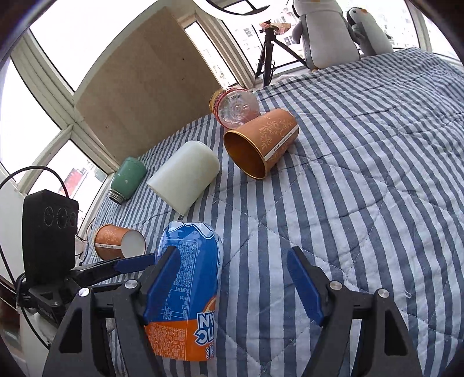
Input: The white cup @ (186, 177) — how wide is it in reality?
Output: Approximately 9.5 centimeters
